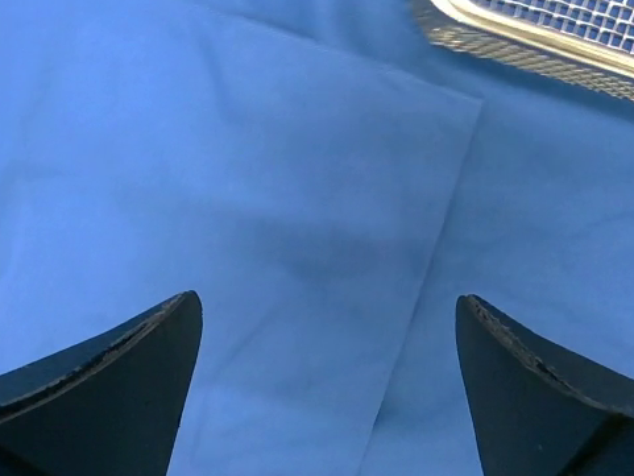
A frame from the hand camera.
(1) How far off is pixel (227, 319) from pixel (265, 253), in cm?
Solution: About 3.6 centimeters.
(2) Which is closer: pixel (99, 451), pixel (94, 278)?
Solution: Pixel (99, 451).
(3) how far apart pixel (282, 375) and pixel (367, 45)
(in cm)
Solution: About 15.0 centimeters.
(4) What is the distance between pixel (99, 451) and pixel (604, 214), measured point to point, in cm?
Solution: About 21.3 centimeters.
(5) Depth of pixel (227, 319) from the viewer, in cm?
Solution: About 23.9 centimeters.
